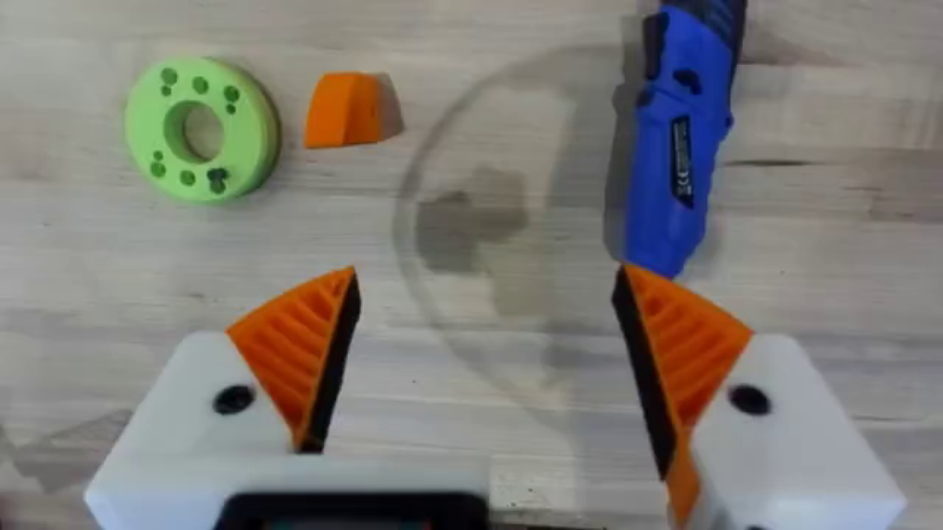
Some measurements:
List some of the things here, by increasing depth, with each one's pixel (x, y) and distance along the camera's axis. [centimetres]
1. orange plastic block: [345, 108], 26.9 cm
2. blue cordless screwdriver: [691, 47], 28.9 cm
3. green plastic ring: [158, 105], 32.6 cm

